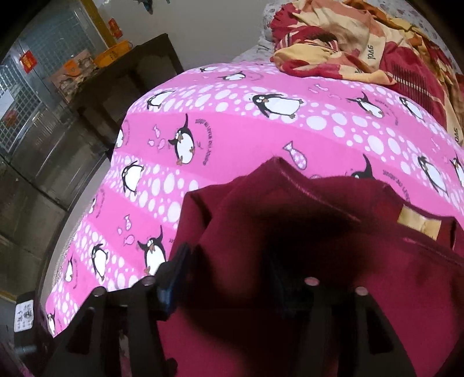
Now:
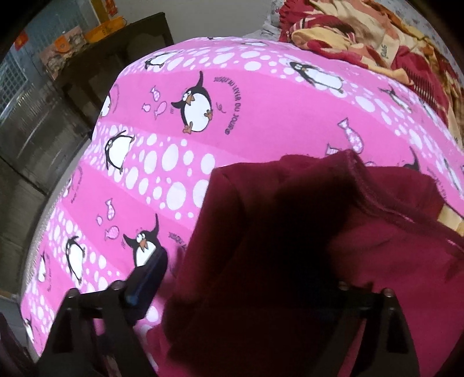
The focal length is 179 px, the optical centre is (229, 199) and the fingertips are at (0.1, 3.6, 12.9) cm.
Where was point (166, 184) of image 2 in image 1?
[167, 203]
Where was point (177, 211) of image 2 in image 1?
[175, 223]
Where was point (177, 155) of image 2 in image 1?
[173, 181]
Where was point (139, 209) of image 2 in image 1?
[149, 222]
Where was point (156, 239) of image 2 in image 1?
[160, 244]
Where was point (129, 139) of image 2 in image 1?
[140, 168]
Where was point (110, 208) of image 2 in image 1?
[128, 222]
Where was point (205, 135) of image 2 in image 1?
[191, 166]
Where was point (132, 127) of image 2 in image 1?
[142, 159]
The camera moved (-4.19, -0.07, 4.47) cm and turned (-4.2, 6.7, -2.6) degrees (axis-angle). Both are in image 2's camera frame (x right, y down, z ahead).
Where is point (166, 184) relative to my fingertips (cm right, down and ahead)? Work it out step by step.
Match in image 1: (167, 203)
Lens distortion: small
With the camera's turn undone = (167, 203) rotated by (4.2, -6.7, 2.6) degrees = (143, 186)
Parallax in x = 143 − 166 = -23 px
Pixels from centre = 143 − 229 = -86 px
Depth = (focal length × move right − pixels from centre × move ahead) ÷ parallax = (179 × (-4.19) − (-86) × 4.47) ÷ (-23) = (-750.01 − (-384.42)) ÷ (-23) = -365.59 ÷ (-23) = 15.9 cm
Right of the camera ≈ -5.8 cm
Down from the camera ≈ -1.5 cm
Offset = (right, down, depth) − fingertips = (-5.8, -1.5, 15.9) − (0.1, 3.6, 12.9) = (-5.9, -5.1, 3.0) cm
If I closed now, would that point be between the fingertips? no
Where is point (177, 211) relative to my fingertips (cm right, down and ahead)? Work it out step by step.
Match in image 1: (175, 223)
Lens distortion: small
With the camera's turn undone = (175, 223) rotated by (4.2, -6.7, 2.6) degrees = (151, 207)
Parallax in x = 151 − 177 = -26 px
Pixels from centre = 151 − 229 = -78 px
Depth = (focal length × move right − pixels from centre × move ahead) ÷ parallax = (179 × (-4.19) − (-78) × 4.47) ÷ (-26) = (-750.01 − (-348.66)) ÷ (-26) = -401.35 ÷ (-26) = 15.4 cm
Right of the camera = (x − centre x) × depth ÷ focal length = (177 − 229) × 15.4 ÷ 179 = -4.5 cm
Down from the camera = (y − centre y) × depth ÷ focal length = (211 − 199) × 15.4 ÷ 179 = 1.0 cm
Offset = (right, down, depth) − fingertips = (-4.5, 1.0, 15.4) − (0.1, 3.6, 12.9) = (-4.6, -2.6, 2.5) cm
If I closed now, would that point be between the fingertips? no
